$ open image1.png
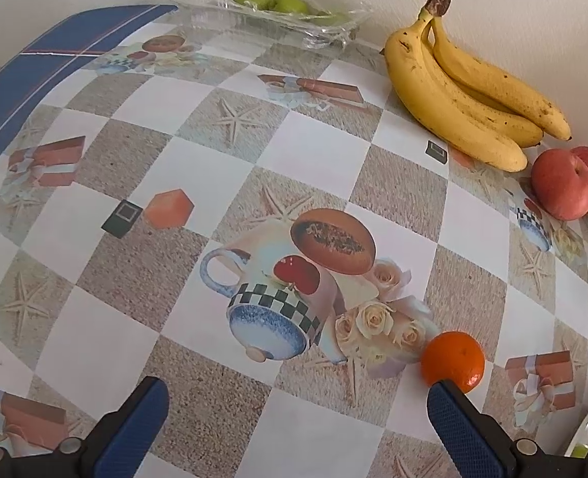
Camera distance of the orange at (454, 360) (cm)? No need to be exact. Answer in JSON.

{"value_cm": 13}

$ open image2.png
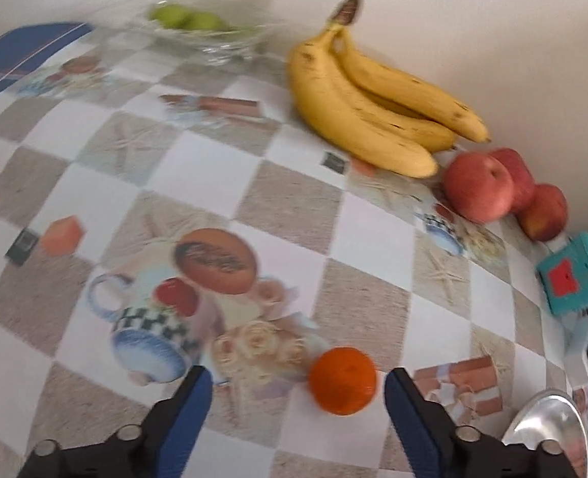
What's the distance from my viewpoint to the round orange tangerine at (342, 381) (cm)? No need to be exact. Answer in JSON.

{"value_cm": 14}

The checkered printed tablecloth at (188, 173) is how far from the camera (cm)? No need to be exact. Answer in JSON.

{"value_cm": 20}

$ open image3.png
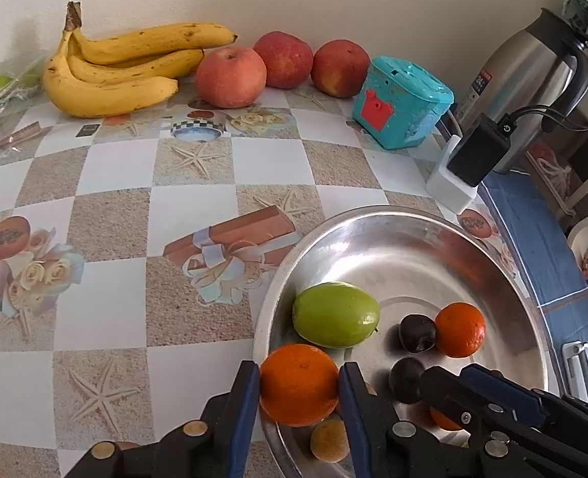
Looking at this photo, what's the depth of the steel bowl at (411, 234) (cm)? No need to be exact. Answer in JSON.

{"value_cm": 23}

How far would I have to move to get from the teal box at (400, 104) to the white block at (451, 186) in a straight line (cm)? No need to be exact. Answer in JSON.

{"value_cm": 9}

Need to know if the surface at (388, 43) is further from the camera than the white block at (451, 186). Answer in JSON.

{"value": true}

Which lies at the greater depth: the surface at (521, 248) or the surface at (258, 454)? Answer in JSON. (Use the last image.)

{"value": "surface at (521, 248)"}

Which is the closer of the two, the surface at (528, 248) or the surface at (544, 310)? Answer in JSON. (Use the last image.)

{"value": "surface at (544, 310)"}

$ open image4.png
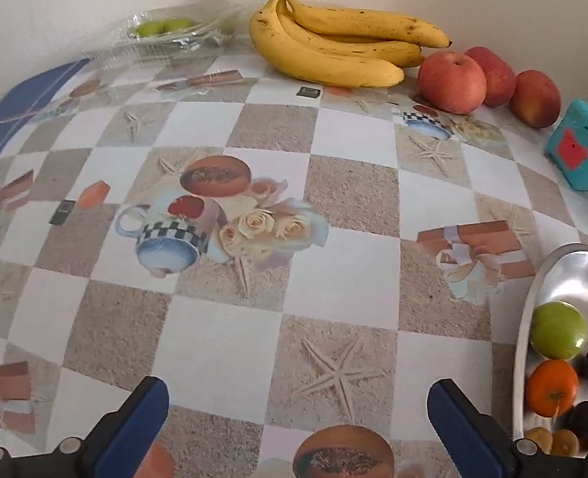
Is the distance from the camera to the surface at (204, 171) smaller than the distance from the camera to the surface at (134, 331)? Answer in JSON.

{"value": false}

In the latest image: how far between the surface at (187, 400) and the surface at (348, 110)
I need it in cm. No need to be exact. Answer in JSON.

{"value_cm": 25}

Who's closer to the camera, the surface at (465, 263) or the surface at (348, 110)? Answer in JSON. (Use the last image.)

{"value": "surface at (465, 263)"}

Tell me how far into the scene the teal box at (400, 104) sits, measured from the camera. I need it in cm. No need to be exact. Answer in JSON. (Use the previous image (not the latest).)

{"value_cm": 28}

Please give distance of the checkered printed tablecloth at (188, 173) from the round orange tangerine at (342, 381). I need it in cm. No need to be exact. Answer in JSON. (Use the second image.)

{"value_cm": 16}

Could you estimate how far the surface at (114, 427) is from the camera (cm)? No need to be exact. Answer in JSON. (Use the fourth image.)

{"value_cm": 6}

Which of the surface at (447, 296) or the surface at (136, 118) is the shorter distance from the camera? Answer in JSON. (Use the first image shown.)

{"value": "surface at (447, 296)"}

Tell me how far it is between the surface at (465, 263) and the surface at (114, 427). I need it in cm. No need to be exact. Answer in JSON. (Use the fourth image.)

{"value_cm": 21}

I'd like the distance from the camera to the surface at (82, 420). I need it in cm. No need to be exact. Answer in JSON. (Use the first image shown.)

{"value_cm": 12}

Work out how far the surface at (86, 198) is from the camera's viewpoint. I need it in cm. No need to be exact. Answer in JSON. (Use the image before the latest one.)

{"value_cm": 20}

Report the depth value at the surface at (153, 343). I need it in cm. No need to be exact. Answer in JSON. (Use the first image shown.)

{"value_cm": 15}

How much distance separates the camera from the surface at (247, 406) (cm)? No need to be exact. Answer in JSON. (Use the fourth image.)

{"value_cm": 14}

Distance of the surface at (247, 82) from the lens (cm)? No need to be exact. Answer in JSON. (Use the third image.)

{"value_cm": 27}

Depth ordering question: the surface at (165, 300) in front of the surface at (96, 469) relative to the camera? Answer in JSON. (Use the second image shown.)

{"value": false}

